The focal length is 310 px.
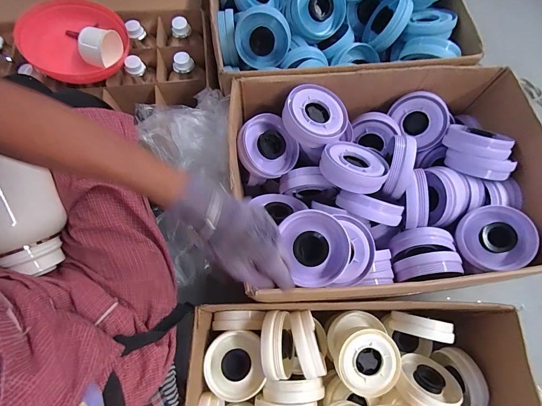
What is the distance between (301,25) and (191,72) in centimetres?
30.4

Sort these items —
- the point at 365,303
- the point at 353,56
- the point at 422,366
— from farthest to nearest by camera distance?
the point at 353,56
the point at 422,366
the point at 365,303

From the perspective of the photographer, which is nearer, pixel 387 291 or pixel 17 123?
pixel 17 123

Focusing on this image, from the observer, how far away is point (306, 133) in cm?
61.7

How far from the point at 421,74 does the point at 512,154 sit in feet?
0.830

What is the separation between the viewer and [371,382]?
60.8 cm

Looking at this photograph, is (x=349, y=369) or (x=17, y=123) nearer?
(x=17, y=123)

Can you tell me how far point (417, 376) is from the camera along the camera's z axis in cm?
64.9

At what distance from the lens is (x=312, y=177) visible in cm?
62.3

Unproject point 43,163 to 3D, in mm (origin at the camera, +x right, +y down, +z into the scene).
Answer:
(-213, -36, 290)

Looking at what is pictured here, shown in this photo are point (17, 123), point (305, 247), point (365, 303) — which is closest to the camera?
point (17, 123)

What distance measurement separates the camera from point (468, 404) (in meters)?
0.626

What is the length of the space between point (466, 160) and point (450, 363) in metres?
0.460

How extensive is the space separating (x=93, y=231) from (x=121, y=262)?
62 millimetres

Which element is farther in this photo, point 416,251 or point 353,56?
point 353,56

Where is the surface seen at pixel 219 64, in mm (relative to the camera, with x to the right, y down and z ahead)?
(-105, -284, 647)

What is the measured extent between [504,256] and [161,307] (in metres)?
0.639

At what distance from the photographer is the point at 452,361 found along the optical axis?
682 mm

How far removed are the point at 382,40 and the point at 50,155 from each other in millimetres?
765

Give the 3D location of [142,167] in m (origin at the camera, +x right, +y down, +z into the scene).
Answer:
(-0.119, -0.032, 0.285)

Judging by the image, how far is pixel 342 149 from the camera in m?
0.629

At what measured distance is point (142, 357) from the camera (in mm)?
418

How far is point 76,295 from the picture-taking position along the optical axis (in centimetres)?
38.3
